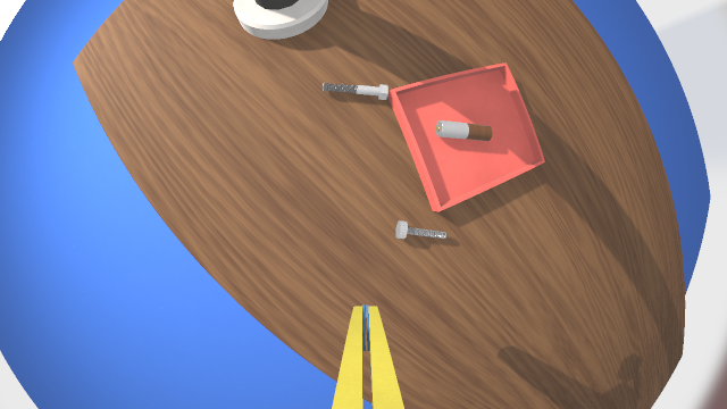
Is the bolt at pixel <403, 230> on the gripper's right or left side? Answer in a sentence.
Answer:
Measured against the claw, the bolt at pixel <403, 230> lies right.
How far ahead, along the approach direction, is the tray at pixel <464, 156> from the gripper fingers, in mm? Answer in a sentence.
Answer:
Counting only the direction the gripper points, the tray at pixel <464, 156> is ahead of the jaw tips by 113 mm.
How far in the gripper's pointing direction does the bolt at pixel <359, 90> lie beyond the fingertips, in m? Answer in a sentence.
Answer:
The approach-axis offset between the TCP and the bolt at pixel <359, 90> is 0.109 m.
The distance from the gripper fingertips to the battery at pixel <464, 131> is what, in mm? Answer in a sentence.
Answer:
The distance from the fingertips to the battery at pixel <464, 131> is 164 mm.
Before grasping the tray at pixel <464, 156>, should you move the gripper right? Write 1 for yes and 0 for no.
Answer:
1
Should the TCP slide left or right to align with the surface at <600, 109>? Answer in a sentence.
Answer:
With respect to the fingers, the surface at <600, 109> is located on the right.
